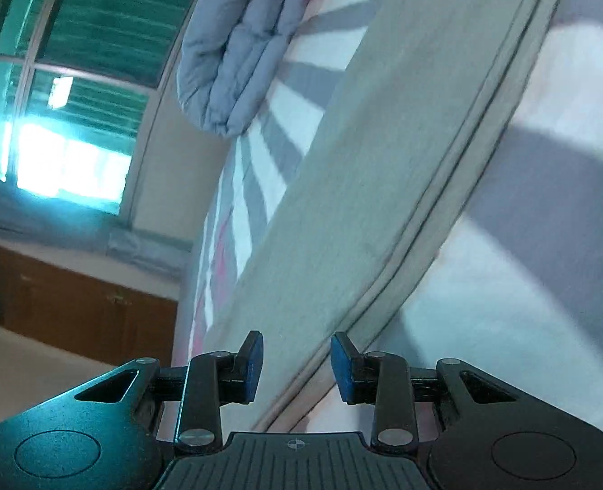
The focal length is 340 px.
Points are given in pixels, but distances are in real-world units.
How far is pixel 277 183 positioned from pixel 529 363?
1.224ft

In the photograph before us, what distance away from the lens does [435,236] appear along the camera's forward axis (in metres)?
0.142

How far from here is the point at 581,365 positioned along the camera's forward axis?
0.072 meters

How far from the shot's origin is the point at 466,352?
0.387 feet

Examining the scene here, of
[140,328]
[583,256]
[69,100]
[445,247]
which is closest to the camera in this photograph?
[583,256]

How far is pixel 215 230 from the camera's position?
0.879 metres

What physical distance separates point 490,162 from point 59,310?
8.506 feet

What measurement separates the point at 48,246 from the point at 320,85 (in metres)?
1.967

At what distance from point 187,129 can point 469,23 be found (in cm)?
171.6

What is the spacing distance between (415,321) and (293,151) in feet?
0.993

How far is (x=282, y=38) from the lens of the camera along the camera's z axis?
710 mm

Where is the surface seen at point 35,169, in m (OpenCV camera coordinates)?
(-1.644, -0.487, 1.568)

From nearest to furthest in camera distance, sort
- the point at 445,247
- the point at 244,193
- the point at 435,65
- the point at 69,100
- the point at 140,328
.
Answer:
the point at 445,247 < the point at 435,65 < the point at 244,193 < the point at 69,100 < the point at 140,328

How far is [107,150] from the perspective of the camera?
165.3 cm

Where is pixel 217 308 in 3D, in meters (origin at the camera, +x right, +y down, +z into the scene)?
(-0.148, 0.112, 0.575)

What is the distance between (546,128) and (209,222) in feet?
3.519

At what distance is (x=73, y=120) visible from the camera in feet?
4.976

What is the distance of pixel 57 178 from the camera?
5.391 ft

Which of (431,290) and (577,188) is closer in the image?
(577,188)

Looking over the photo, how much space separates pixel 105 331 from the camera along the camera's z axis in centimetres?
207.7

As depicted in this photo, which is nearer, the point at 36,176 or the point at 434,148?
the point at 434,148

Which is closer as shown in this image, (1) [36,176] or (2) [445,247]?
(2) [445,247]

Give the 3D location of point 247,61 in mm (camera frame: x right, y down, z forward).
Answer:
(-135, -462, 751)
